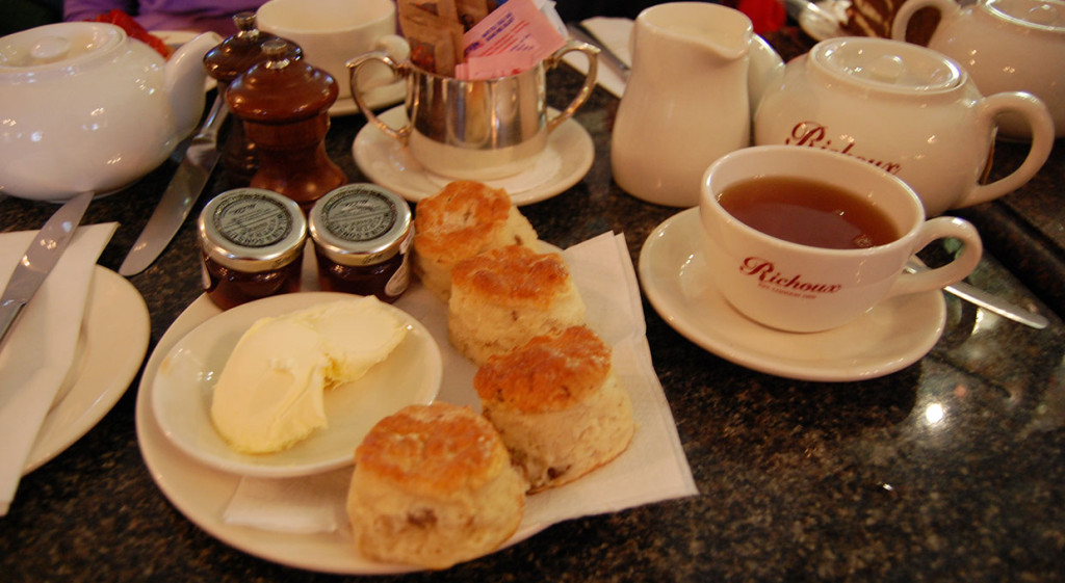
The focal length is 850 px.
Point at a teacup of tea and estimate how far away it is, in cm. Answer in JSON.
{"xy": [816, 237], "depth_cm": 39.3}
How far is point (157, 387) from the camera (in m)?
0.332
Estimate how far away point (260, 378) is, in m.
0.333
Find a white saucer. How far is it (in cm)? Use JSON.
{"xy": [780, 348], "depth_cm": 38.2}
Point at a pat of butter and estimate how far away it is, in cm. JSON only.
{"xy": [299, 370], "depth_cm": 33.5}
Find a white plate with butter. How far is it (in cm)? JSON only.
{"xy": [339, 401], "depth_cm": 35.1}
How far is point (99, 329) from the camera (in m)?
0.378
